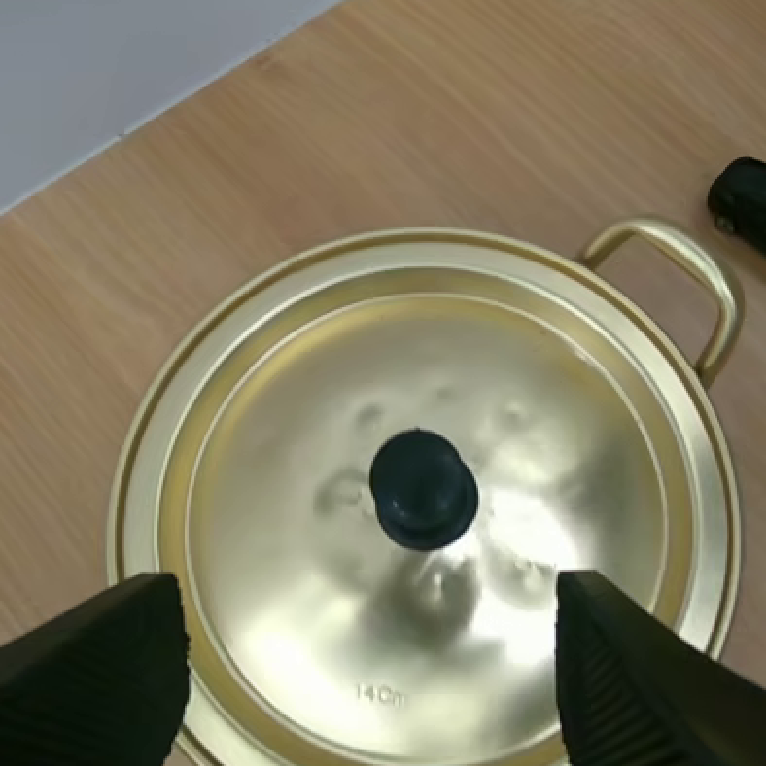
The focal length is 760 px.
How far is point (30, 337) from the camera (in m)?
0.302
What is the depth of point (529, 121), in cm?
34.0
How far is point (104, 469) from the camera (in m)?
0.284
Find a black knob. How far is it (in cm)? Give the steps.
Pixel: (426, 488)
Opposite edges: (376, 505), (470, 474)
Size in pixels = √((470 - 376)² + (505 - 474)²) = 99 px
Physical size ≈ 2.5 cm
Distance = focal length × physical size / size in pixels = 760 × 2.5 / 99 = 19.2 cm
